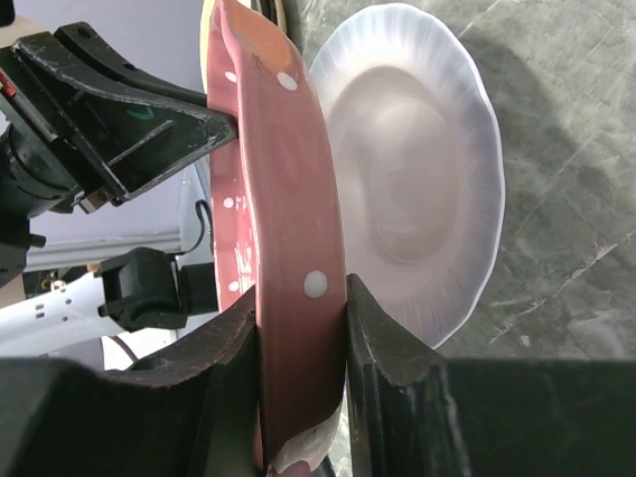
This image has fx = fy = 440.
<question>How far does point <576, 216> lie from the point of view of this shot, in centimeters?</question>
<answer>Approximately 17.3 centimeters.</answer>
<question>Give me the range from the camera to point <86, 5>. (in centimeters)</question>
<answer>Approximately 51.5 centimeters.</answer>
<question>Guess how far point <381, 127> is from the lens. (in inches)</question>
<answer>Approximately 10.4 inches.</answer>
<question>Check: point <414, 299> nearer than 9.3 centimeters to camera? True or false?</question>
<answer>False.</answer>
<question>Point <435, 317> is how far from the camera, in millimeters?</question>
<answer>Approximately 200 millimeters.</answer>
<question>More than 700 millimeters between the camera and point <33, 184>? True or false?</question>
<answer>False.</answer>
